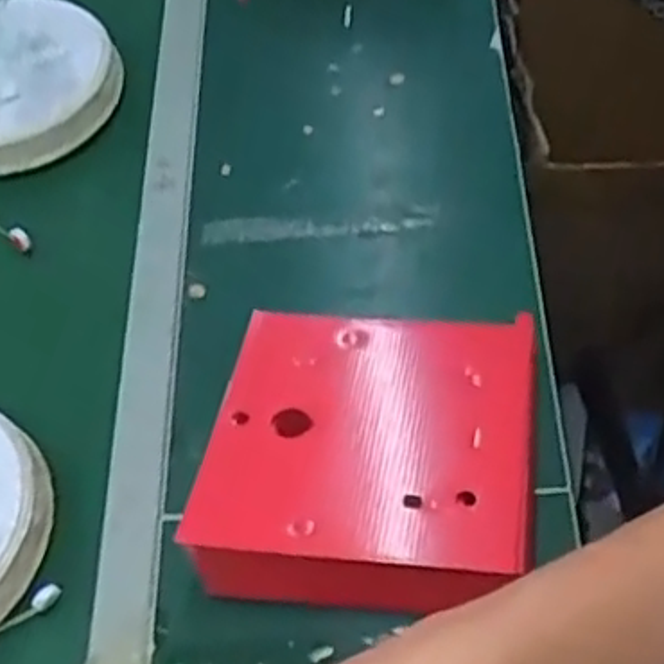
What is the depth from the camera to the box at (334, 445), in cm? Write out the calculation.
Edges: (177, 524), (533, 524)
Actual size parallel to the image plane ~ 26.2 cm
Size in the image = 533 - 177 = 356 px
Focal length ~ 1010 px
Distance from the camera = focal length * actual size / size in the image = 1010 * 26.2 / 356 = 74.3 cm
